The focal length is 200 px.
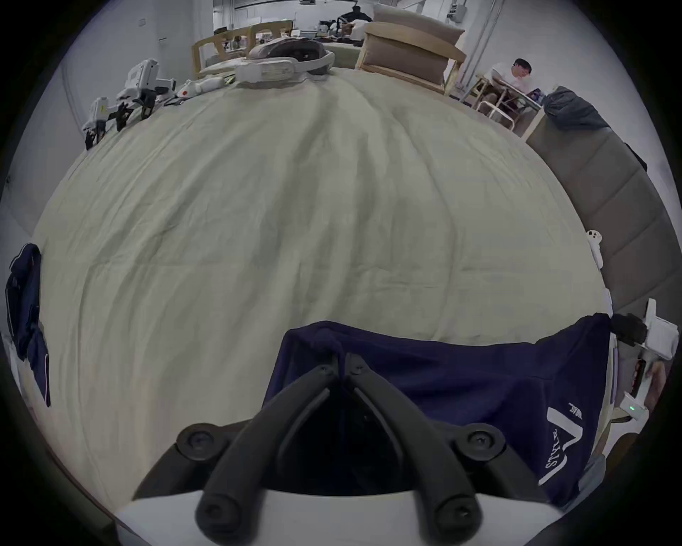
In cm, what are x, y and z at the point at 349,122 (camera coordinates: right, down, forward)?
(1.1, -19.9, 21.7)

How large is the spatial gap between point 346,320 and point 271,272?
0.183ft

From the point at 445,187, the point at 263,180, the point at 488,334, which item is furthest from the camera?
the point at 445,187

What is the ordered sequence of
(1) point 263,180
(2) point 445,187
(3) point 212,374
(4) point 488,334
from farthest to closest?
(2) point 445,187 > (1) point 263,180 > (4) point 488,334 > (3) point 212,374

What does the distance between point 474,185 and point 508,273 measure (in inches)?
4.83

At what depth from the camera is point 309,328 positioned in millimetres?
116

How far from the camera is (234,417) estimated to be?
87 mm

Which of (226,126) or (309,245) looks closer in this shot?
(309,245)

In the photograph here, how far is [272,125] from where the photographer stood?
0.648ft

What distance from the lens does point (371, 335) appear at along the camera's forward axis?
11.8cm

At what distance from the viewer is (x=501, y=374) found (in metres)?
0.108

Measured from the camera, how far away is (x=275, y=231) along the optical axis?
5.36 inches

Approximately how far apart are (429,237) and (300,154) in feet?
0.471

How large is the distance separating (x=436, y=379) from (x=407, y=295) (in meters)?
0.059

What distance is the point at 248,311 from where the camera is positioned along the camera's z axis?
11.2 centimetres

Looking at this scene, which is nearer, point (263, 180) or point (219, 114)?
point (263, 180)

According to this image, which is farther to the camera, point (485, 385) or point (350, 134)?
point (350, 134)

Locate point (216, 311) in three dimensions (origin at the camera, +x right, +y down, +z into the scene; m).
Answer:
(-0.077, 0.023, 0.109)

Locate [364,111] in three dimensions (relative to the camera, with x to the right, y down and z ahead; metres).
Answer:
(0.036, -0.247, 0.242)

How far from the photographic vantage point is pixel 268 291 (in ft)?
0.391

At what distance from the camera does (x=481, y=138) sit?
0.309m

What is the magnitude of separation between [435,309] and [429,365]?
4.0 centimetres

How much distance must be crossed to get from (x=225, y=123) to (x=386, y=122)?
22.9 cm
